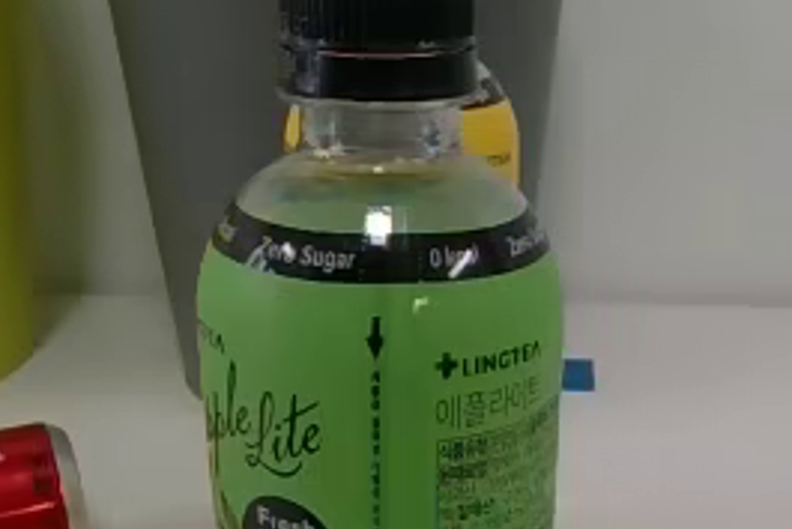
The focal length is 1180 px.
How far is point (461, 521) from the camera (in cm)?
18.8
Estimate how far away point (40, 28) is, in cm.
56.0
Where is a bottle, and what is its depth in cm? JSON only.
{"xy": [378, 345], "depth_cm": 17.3}
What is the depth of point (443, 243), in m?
0.17
